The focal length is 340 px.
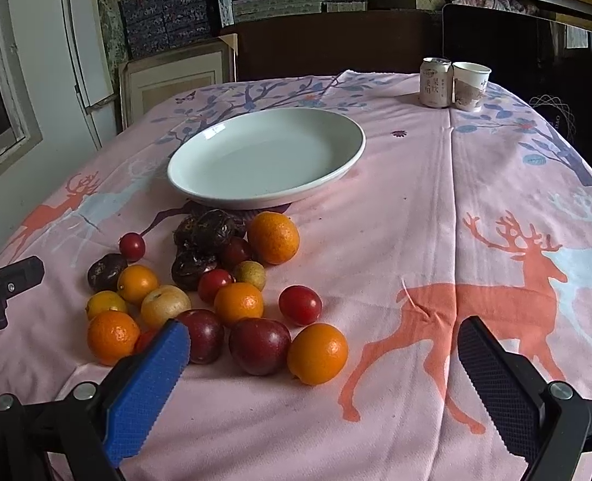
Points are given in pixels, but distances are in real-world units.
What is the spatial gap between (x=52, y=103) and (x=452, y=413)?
5.408 ft

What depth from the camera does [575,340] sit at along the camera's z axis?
18.0 centimetres

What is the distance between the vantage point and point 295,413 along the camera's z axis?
0.184 m

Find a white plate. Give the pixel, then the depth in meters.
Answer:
(269,154), 0.452 meters

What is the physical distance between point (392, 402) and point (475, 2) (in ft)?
4.831

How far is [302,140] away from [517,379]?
442 mm

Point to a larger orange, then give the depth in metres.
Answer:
[272, 236], 0.272 metres

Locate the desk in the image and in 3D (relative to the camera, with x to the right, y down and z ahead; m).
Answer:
[432,236], at (0.127, -0.003, 0.295)

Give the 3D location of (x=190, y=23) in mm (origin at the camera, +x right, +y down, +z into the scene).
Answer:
(-530, -1021, 1297)

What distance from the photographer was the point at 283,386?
0.663 ft

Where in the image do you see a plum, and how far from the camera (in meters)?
[259,346], 0.201 meters

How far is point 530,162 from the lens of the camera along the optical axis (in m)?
0.360

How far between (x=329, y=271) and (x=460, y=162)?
0.245 metres

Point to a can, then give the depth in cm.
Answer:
(436, 81), 51.7 cm

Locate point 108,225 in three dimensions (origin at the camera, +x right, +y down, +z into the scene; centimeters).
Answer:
(-24.3, -1.7, 38.4)

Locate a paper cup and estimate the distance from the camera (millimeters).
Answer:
[471,84], 486 millimeters

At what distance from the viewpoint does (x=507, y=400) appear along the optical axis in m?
0.069

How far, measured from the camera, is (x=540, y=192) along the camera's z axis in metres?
0.315

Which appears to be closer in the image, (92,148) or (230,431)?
(230,431)

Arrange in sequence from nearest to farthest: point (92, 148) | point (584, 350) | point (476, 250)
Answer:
point (584, 350) → point (476, 250) → point (92, 148)

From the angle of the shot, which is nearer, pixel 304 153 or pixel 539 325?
pixel 539 325

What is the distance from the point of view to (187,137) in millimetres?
563

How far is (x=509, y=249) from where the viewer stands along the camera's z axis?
0.265 m
